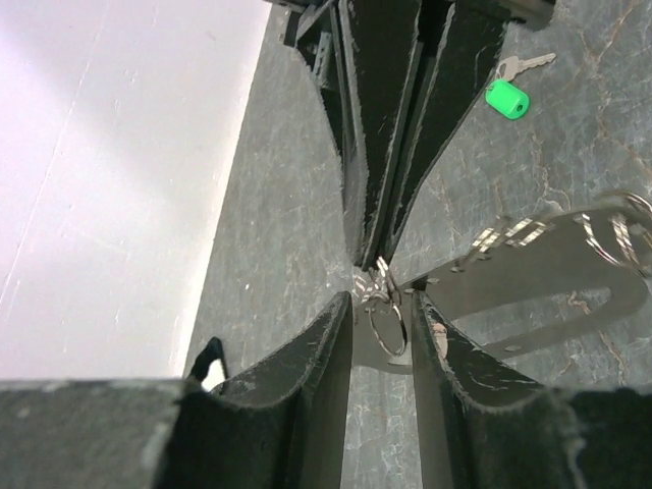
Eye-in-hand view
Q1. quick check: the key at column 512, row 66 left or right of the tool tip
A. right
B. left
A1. A

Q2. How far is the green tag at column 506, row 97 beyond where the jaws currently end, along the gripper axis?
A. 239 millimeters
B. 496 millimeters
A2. A

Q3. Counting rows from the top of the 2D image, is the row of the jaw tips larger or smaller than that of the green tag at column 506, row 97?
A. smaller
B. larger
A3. B

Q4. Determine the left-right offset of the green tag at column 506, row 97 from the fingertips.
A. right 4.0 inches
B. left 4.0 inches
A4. A

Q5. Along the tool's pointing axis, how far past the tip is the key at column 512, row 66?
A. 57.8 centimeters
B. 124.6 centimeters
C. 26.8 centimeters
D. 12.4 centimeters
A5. C

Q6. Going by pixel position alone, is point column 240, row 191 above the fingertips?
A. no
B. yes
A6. B

